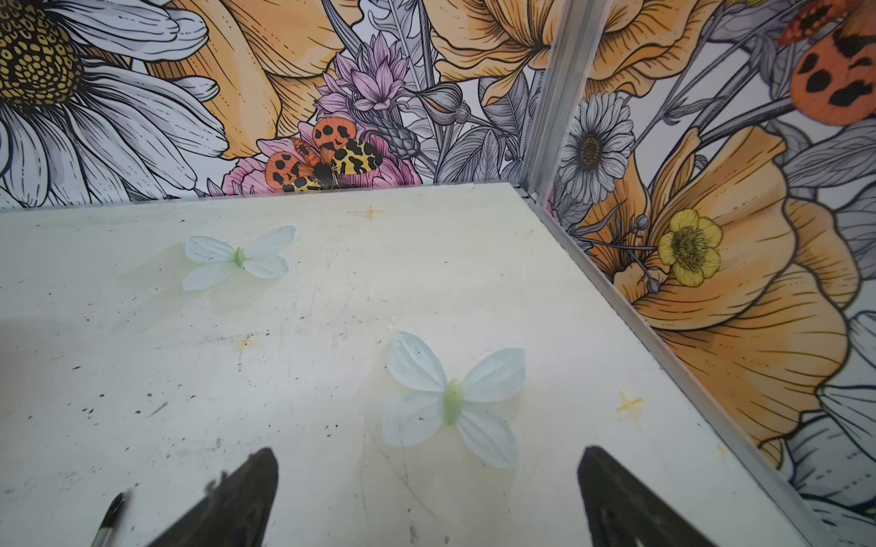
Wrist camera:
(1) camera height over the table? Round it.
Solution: The camera is at 20 centimetres.
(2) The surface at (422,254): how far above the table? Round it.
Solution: Its height is 0 centimetres.
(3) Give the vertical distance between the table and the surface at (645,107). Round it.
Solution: Its height is 11 centimetres.
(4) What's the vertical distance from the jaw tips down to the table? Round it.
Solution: The drop is 10 centimetres.
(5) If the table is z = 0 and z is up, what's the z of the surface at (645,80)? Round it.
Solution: It's 13 centimetres up.
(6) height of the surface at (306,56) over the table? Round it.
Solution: It's 12 centimetres up.
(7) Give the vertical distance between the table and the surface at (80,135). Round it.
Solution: Its height is 5 centimetres.
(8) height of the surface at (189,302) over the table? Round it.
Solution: Its height is 0 centimetres.
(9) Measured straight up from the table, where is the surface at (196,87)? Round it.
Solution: It's 10 centimetres up.
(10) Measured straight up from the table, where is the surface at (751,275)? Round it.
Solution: Its height is 5 centimetres.
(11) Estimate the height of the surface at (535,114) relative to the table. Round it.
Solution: It's 7 centimetres up.
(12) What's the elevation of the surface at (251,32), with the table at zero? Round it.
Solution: It's 14 centimetres up.
